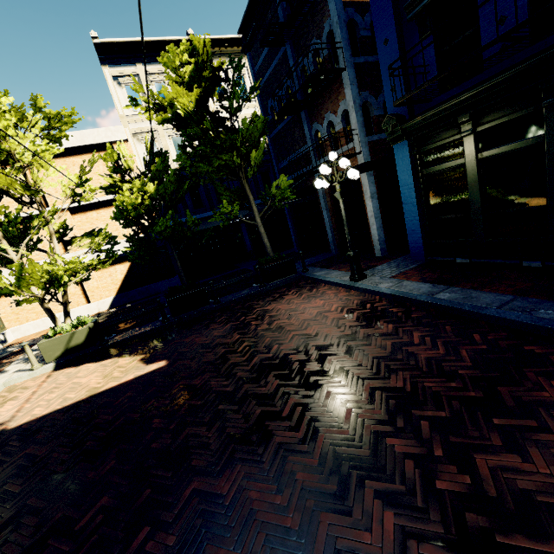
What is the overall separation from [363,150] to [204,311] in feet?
25.7

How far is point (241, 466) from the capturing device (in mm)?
3168

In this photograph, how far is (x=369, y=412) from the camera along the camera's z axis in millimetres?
3438

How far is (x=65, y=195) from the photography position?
8.52 metres

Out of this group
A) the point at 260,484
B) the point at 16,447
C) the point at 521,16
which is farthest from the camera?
the point at 521,16

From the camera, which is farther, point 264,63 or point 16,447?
point 264,63

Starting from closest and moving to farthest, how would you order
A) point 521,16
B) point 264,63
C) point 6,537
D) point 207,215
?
point 6,537
point 521,16
point 264,63
point 207,215

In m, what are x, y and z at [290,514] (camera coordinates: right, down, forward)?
(0.12, 2.16, 2.52)

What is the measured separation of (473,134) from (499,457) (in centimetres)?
661

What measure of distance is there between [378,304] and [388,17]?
24.0 feet

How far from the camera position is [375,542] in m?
2.16

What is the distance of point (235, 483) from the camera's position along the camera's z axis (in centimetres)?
298

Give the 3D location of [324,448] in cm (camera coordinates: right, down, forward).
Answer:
(53, 193, 310)

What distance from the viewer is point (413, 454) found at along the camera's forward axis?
2775 millimetres

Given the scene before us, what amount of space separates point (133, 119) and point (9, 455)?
55.1 ft

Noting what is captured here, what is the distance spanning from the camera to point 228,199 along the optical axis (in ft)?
33.8

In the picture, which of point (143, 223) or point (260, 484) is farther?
point (143, 223)

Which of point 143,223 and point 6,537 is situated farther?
point 143,223

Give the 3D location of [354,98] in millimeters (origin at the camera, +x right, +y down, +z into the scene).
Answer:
(2596, -5989, 9281)

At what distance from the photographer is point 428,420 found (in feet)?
10.2

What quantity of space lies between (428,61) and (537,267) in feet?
17.9

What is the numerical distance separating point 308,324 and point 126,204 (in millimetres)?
6355

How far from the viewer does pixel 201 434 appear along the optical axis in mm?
3854
